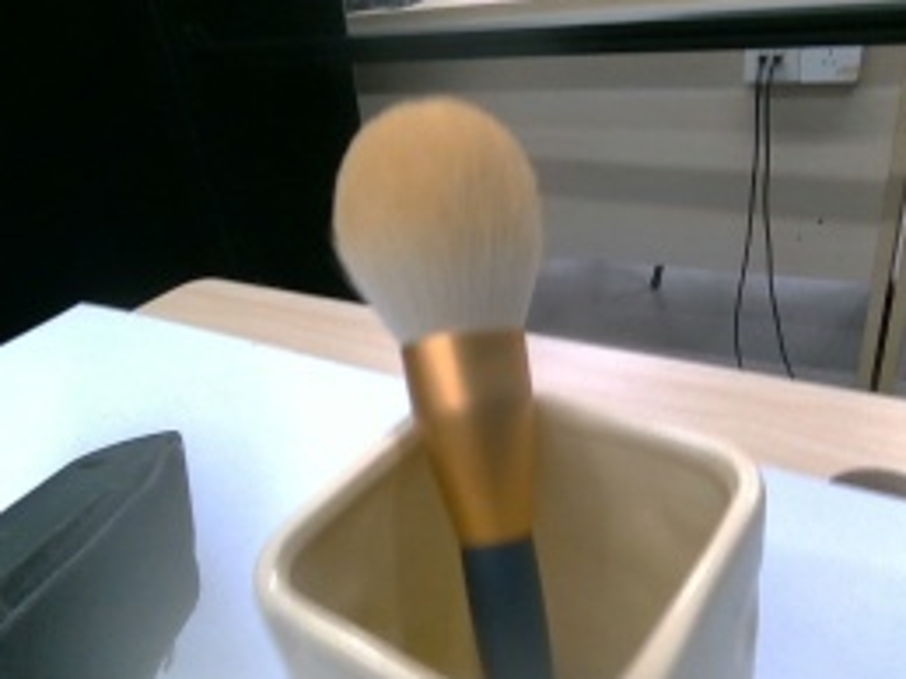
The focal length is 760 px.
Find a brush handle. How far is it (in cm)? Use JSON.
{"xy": [501, 575], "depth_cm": 16.3}
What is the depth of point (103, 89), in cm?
135.7
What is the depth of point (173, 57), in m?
1.356
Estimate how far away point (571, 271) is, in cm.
208.4
